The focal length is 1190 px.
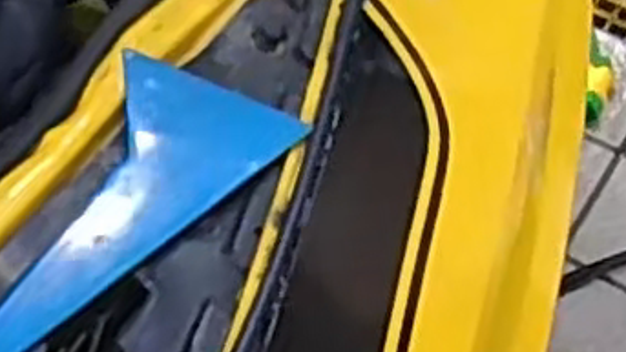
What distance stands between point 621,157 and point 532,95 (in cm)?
95.1

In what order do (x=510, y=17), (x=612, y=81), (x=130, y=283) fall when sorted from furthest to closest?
(x=612, y=81)
(x=510, y=17)
(x=130, y=283)

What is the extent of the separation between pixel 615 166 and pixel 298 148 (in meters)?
1.12

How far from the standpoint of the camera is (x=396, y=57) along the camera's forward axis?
86.1cm

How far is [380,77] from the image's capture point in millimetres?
843

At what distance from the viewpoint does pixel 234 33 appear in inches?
34.86

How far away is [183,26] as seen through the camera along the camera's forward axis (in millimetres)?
852

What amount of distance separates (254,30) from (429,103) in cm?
14.1

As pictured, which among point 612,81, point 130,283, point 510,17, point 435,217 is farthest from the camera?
point 612,81

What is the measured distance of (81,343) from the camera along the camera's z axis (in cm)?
73.3

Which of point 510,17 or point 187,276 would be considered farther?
point 510,17

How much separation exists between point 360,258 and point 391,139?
94mm

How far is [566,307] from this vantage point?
5.574 feet

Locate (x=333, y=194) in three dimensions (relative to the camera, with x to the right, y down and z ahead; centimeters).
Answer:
(1.3, 1.2, 79.8)

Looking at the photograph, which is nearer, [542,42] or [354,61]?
[354,61]

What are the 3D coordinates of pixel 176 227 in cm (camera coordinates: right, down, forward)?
(-8.9, 3.3, 77.4)

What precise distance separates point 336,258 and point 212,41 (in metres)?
0.20

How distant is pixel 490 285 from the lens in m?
0.88

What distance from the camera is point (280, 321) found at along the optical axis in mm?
745

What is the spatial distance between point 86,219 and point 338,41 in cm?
22.6

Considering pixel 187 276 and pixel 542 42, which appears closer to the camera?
pixel 187 276

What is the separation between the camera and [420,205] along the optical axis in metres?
0.84

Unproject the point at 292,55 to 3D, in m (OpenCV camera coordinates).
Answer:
(-0.015, -0.088, 0.868)
